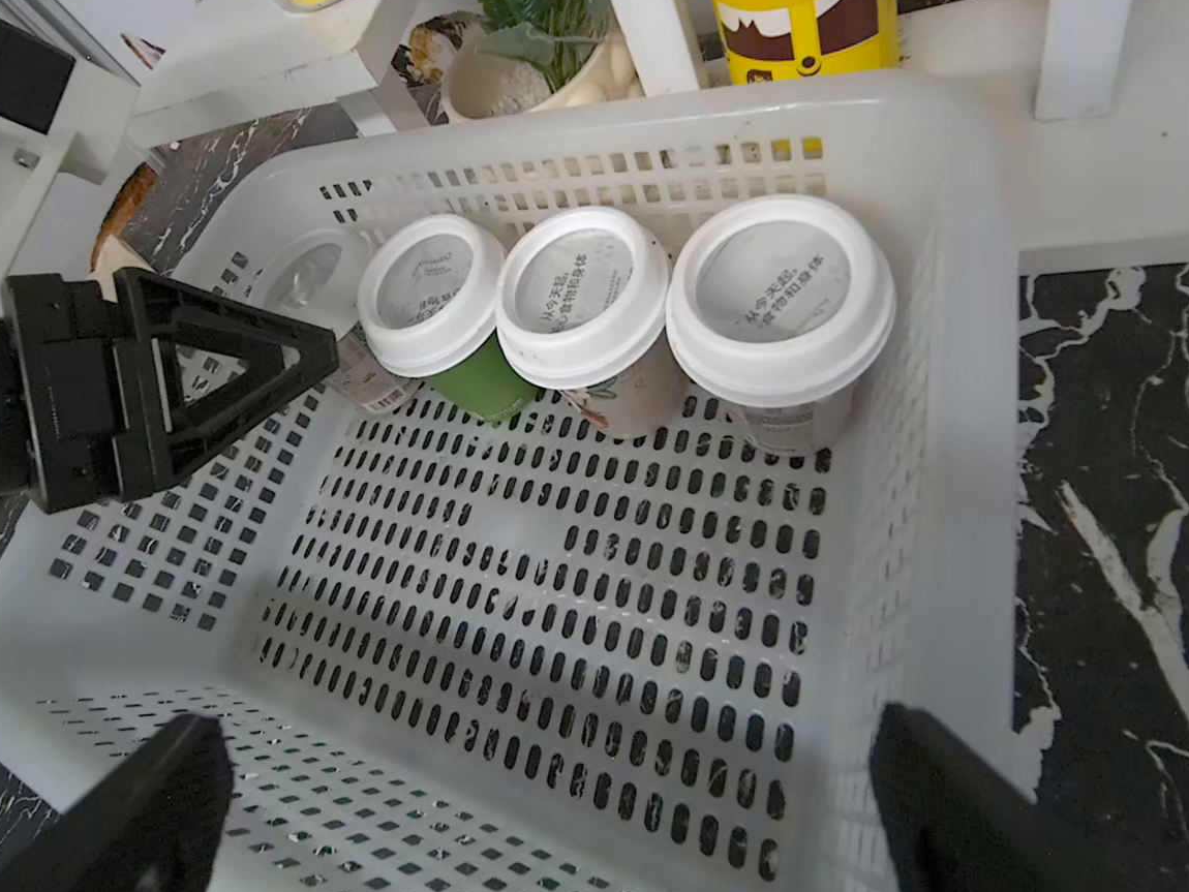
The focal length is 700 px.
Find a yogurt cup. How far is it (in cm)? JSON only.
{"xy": [784, 297], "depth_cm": 23.5}
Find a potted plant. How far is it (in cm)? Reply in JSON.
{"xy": [550, 60], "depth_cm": 32.9}
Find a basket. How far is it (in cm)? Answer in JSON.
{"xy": [550, 654], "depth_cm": 27.5}
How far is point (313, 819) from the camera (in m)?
0.216
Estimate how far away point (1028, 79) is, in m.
0.305
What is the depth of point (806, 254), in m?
0.236
